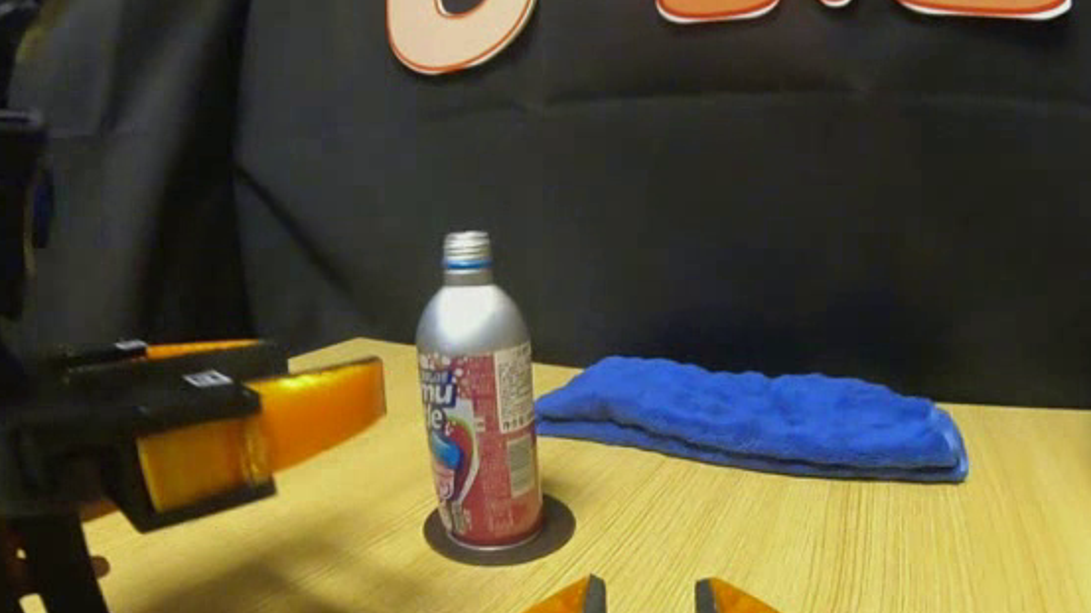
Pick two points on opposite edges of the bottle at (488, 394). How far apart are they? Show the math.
True size ≈ 5.7 cm
Opposite edges: (423, 400), (533, 391)
Apparent size = √((533 − 423)² + (400 − 391)²) = 110 px
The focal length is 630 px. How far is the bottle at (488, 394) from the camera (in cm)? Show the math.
Distance from the camera = focal length × true size / apparent size = 630 × 5.7 / 110 = 32.6 cm
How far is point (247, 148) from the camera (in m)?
0.810
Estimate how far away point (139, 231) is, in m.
0.621
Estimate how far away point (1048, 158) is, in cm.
41.5
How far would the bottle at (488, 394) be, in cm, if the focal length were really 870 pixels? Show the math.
Distance from the camera = focal length × true size / apparent size = 870 × 5.7 / 110 = 45.1 cm
